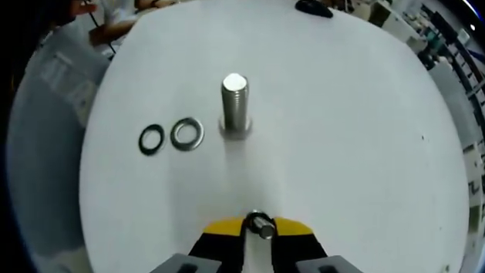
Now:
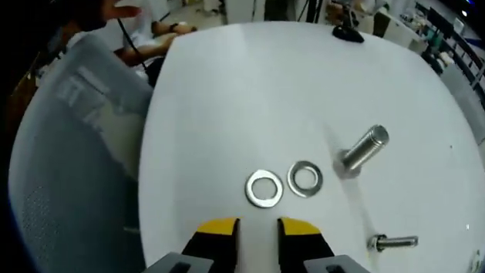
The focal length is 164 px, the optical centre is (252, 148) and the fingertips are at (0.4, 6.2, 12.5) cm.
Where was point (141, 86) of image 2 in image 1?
[101, 63]
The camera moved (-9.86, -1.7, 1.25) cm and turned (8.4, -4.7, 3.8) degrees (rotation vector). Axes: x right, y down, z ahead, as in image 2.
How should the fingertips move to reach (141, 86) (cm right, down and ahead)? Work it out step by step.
Match in image 1: (101, 63)
Lens distortion: too large to triangulate
Depth ≈ 20.2 cm
Right of the camera ≈ -17.6 cm
Down from the camera ≈ -9.7 cm
From the fingertips = (right, down, depth) - fingertips = (-17.6, -9.7, 20.2) - (0.4, 6.2, 12.5) = (-18.0, -15.9, 7.7) cm
Is that point where the fingertips would close? no
